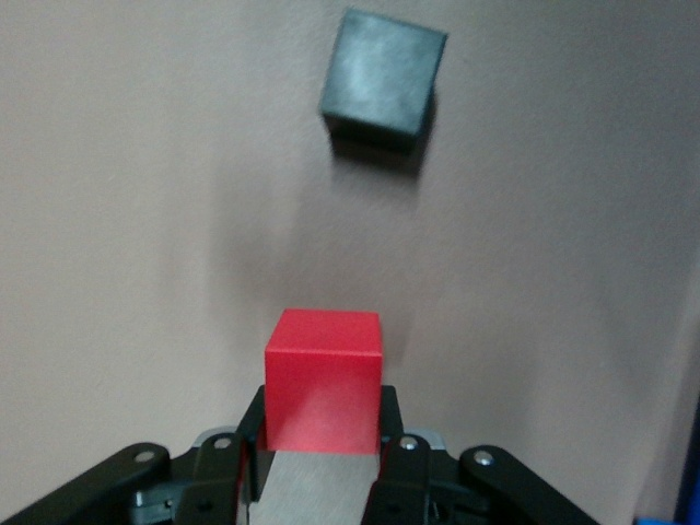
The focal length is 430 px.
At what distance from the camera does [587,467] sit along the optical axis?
187mm

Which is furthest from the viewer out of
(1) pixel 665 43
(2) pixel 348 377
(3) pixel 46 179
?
(3) pixel 46 179

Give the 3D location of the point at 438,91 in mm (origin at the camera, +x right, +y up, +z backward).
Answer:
(36, 75, -179)

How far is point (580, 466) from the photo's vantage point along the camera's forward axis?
187 millimetres

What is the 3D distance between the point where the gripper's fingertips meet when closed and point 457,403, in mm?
62

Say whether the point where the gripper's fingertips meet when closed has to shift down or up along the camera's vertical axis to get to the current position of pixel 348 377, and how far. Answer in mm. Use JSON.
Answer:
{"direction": "up", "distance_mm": 29}

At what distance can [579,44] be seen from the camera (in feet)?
0.57

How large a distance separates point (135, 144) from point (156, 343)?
0.09m

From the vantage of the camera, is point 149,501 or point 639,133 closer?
point 149,501

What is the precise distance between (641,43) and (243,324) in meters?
0.21

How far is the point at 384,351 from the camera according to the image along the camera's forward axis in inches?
7.45

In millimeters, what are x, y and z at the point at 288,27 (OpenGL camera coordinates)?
(-28, 103, -181)

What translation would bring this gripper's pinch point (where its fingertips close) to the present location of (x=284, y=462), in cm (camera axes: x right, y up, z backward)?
(-2.2, -2.9, -3.3)

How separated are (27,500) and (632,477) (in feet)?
0.94

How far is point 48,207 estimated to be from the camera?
0.19 meters

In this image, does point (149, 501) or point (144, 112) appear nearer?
point (149, 501)

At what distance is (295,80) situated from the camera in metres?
0.18

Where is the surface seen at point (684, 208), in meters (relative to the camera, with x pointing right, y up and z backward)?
(0.139, 0.025, -0.176)

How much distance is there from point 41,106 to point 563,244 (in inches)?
9.47

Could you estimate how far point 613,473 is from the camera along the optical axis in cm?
18.6

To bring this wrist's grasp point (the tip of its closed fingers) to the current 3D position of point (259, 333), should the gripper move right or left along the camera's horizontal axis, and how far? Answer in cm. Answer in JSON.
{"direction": "left", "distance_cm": 3.2}

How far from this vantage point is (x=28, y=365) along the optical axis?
20.1cm

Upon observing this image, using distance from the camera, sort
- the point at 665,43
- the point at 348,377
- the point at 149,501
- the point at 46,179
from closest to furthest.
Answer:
the point at 149,501
the point at 348,377
the point at 665,43
the point at 46,179

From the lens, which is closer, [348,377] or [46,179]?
[348,377]

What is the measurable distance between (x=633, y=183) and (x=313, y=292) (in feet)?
0.47

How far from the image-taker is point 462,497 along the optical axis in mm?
104

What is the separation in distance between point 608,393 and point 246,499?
15.7 centimetres
